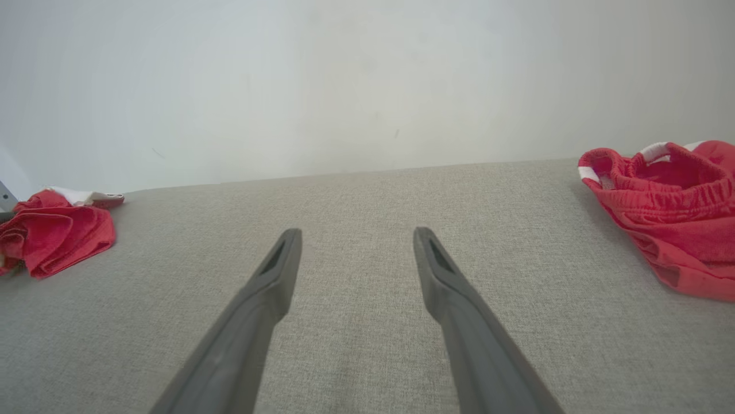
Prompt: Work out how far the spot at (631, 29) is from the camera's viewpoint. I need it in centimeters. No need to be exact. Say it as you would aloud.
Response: thirty-seven centimetres

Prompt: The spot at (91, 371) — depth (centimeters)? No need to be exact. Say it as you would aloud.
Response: eighteen centimetres

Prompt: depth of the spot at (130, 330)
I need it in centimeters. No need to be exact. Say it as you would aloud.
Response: twenty-one centimetres

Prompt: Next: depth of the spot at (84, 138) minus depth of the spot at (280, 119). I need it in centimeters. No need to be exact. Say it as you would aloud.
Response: thirteen centimetres

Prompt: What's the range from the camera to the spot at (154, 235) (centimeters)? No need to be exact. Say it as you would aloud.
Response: thirty-two centimetres

